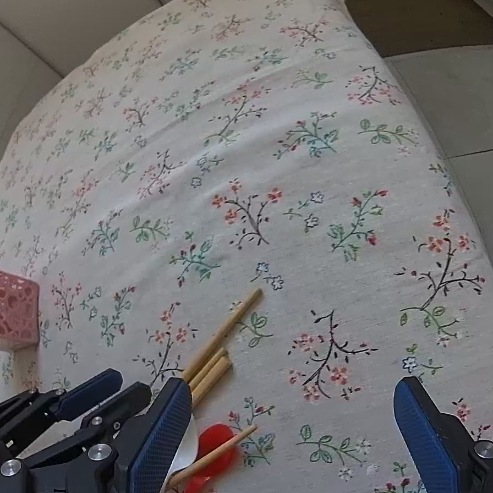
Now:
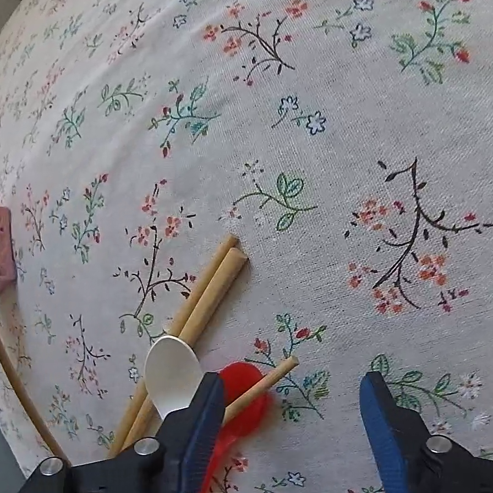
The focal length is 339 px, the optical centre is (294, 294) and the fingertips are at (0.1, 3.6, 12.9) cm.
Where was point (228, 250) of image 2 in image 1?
[220, 358]
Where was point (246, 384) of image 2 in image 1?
[221, 440]
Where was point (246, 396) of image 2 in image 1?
[221, 448]
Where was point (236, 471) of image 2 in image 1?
out of view
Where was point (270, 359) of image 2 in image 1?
[238, 425]
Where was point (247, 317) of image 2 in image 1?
[226, 398]
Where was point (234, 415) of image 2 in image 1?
[210, 461]
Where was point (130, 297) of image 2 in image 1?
[144, 377]
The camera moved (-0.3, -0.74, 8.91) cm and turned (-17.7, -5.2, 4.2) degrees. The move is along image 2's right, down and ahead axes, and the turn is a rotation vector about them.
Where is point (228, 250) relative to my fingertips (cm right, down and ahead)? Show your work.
Match in image 1: (220, 358)
Lens distortion: too large to triangulate
Estimated depth ≈ 13.9 cm
Right of the camera = (x - centre x) · depth / focal length = (228 - 294) · 13.9 / 339 = -2.7 cm
Down from the camera = (y - centre y) · depth / focal length = (250 - 294) · 13.9 / 339 = -1.8 cm
Offset = (right, down, depth) - fingertips = (-2.7, -1.8, 13.9) - (0.1, 3.6, 12.9) = (-2.8, -5.4, 1.0) cm
Is that point where the fingertips would close? no
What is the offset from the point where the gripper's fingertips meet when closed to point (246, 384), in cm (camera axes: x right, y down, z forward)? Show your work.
Match in image 1: (221, 440)
Lens distortion: too large to triangulate
Estimated depth ≈ 13.7 cm
Right of the camera ≈ -2.0 cm
Down from the camera ≈ 3.8 cm
Offset = (right, down, depth) - fingertips = (-2.0, 3.8, 13.7) - (0.1, 3.6, 12.9) = (-2.1, 0.2, 0.8) cm
Is that point where the fingertips would close? maybe
